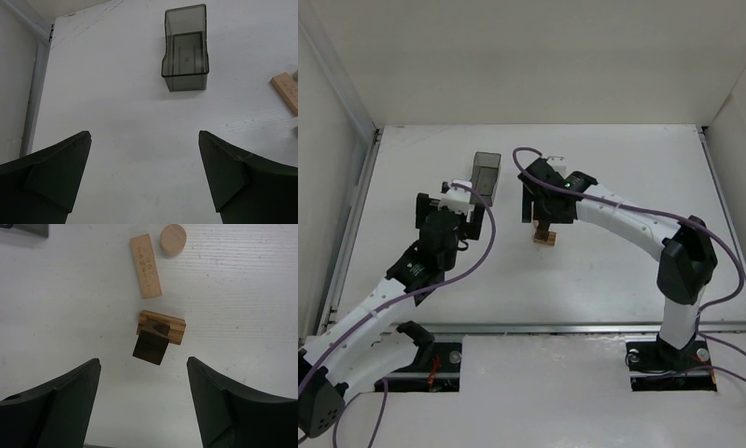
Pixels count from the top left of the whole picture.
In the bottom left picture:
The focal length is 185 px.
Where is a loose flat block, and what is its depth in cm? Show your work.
Location: (145, 267)
Opposite edges: (139, 236), (152, 297)
Apparent size = √((152 − 139)² + (297 − 236)²) = 62 px
Physical size ≈ 7.4 cm
Depth = focal length × physical size ÷ apparent size = 185 × 7.4 ÷ 62 = 22.1 cm
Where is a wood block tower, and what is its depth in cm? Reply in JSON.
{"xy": [175, 330], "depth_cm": 23.3}
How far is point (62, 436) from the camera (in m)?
0.085
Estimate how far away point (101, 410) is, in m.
0.318
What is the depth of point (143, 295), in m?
0.240
